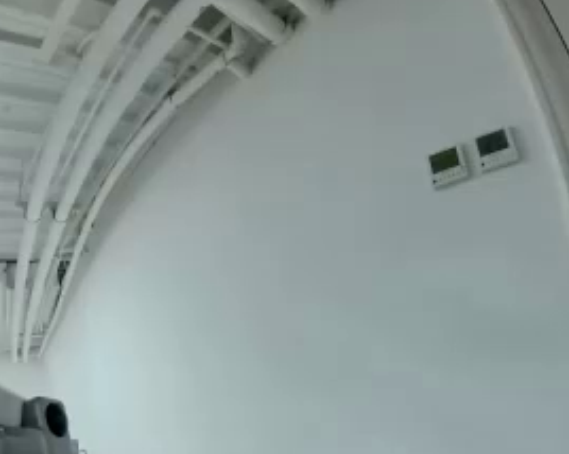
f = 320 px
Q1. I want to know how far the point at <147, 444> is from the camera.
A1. 165.7 centimeters

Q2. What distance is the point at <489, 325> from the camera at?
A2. 54.3 centimeters

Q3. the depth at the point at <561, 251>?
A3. 47.4 centimeters

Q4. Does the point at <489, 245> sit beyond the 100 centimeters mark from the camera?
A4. No

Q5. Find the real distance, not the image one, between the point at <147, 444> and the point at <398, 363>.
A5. 169.2 centimeters

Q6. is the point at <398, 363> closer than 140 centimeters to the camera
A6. Yes

